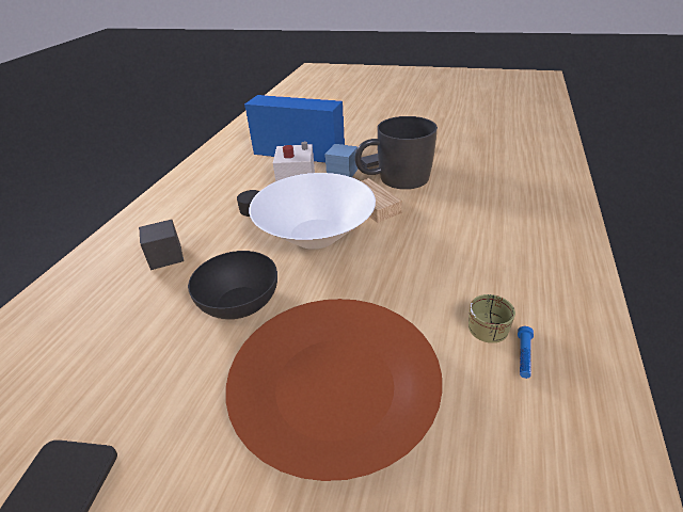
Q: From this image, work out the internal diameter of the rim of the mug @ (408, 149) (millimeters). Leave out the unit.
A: 87
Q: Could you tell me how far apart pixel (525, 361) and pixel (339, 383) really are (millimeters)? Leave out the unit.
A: 178
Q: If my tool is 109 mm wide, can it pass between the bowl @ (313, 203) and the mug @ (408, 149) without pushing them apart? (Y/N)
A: N
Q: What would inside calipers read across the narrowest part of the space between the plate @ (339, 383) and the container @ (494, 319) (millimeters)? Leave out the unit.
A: 56
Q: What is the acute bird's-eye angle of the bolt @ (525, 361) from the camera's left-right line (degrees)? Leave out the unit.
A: 72
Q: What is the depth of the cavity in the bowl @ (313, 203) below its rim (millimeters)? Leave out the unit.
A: 49
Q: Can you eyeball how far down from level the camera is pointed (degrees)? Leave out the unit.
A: 38
